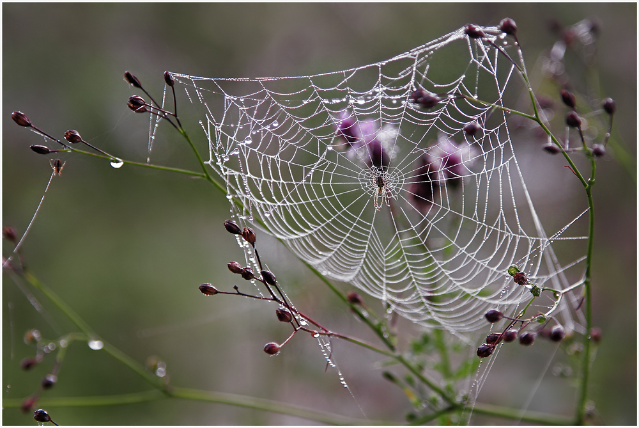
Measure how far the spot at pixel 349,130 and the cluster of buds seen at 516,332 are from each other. ~0.094 m
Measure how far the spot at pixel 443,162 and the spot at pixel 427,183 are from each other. ~0.013 m
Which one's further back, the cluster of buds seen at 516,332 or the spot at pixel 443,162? the spot at pixel 443,162
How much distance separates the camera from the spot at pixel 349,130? ~0.233 m
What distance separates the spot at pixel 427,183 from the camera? ~0.240 m
